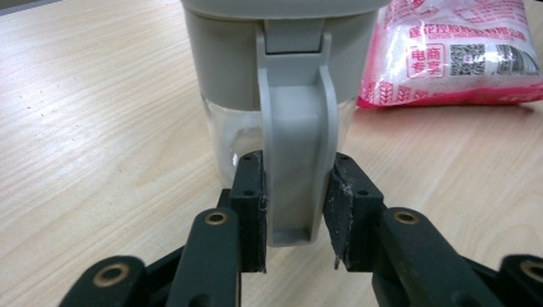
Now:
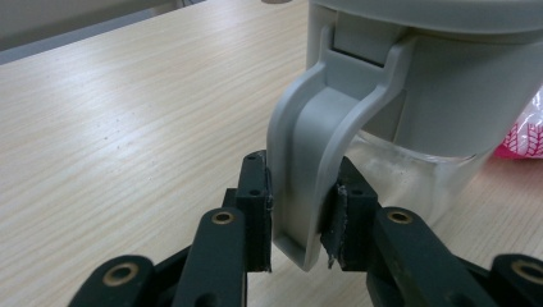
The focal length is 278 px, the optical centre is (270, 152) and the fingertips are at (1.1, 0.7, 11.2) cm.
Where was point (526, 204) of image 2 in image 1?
[378, 141]
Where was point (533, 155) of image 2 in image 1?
[384, 104]
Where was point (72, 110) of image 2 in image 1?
out of view
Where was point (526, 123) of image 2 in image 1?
[380, 81]
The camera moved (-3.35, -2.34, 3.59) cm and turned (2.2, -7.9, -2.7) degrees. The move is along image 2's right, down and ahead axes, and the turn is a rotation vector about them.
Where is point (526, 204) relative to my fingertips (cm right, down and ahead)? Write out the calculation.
Match in image 1: (378, 141)
Lens distortion: small
Corrected for the turn = (378, 141) rotated by (-2.2, 7.9, 2.7) degrees = (425, 158)
Parallax in x = 425 - 526 = -101 px
Pixels from centre = 425 - 270 = 155 px
Depth = (focal length × move right - pixels from centre × move ahead) / parallax = (278 × (-3.35) - 155 × 3.59) / (-101) = (-931.3 - 556.45) / (-101) = -1487.75 / (-101) = 14.7 cm
Right of the camera ≈ 13.7 cm
Down from the camera ≈ 2.8 cm
From the fingertips = (right, down, depth) - fingertips = (13.7, 2.8, 14.7) - (1.1, 0.7, 11.2) = (12.6, 2.1, 3.5) cm
Between the fingers? no
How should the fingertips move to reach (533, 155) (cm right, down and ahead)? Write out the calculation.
Match in image 1: (384, 104)
Lens distortion: small
Corrected for the turn = (384, 104) rotated by (-2.2, 7.9, 2.7) degrees = (433, 119)
Parallax in x = 433 - 533 = -100 px
Pixels from centre = 433 - 270 = 163 px
Depth = (focal length × move right - pixels from centre × move ahead) / parallax = (278 × (-3.35) - 163 × 3.59) / (-100) = (-931.3 - 585.17) / (-100) = -1516.47 / (-100) = 15.2 cm
Right of the camera = (x - centre x) × depth / focal length = (533 - 270) × 15.2 / 278 = 14.4 cm
Down from the camera = (y - centre y) × depth / focal length = (155 - 152) × 15.2 / 278 = 0.2 cm
From the fingertips = (right, down, depth) - fingertips = (14.4, 0.2, 15.2) - (1.1, 0.7, 11.2) = (13.3, -0.5, 4.0) cm
Between the fingers? no
